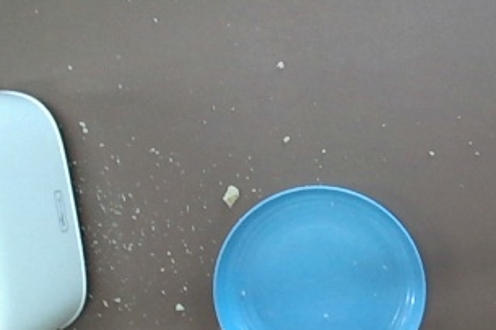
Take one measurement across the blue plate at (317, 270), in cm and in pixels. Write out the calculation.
Real span ≈ 19.6 cm
Edge pixels: (215, 289), (425, 289)
Apparent span = 425 - 215 = 210 px
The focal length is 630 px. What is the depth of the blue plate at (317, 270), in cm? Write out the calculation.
Distance = focal length * real span / apparent span = 630 * 19.6 / 210 = 58.8 cm
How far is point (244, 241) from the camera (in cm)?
59.0
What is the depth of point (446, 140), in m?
0.590
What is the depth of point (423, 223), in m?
0.599
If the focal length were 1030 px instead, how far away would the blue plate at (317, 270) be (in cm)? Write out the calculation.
Distance = focal length * real span / apparent span = 1030 * 19.6 / 210 = 96.1 cm
